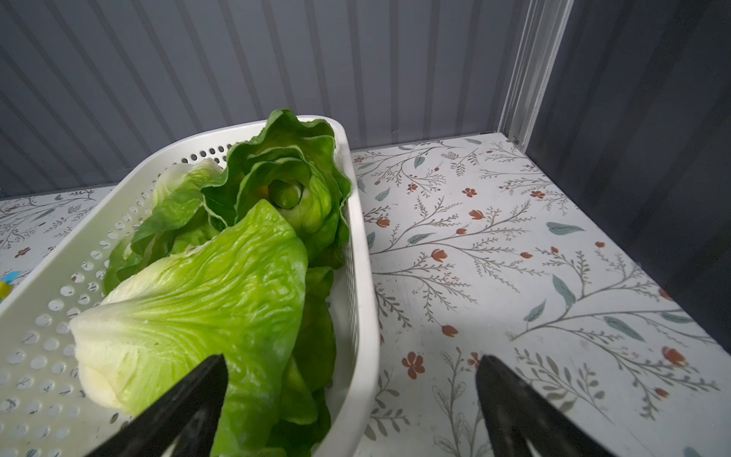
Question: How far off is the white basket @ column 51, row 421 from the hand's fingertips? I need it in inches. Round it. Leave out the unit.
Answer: 9

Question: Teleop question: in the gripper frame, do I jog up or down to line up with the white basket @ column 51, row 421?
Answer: down

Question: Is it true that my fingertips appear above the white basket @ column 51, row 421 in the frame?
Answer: yes

